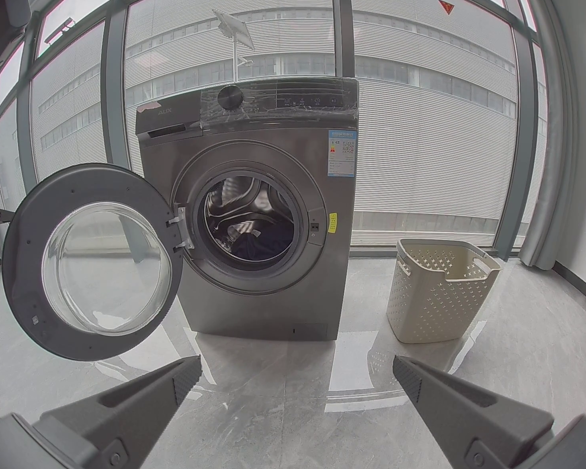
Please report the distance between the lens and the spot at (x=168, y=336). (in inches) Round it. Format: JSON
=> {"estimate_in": 29}
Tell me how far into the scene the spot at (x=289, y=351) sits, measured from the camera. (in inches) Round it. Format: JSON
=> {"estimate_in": 27}
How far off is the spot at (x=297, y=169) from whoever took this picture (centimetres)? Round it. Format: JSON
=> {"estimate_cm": 50}
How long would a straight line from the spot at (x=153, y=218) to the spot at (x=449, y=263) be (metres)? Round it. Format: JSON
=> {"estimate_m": 1.12}
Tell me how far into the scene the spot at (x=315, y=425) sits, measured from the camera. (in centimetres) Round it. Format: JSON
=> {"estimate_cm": 43}
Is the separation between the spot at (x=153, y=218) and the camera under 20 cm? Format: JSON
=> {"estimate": false}
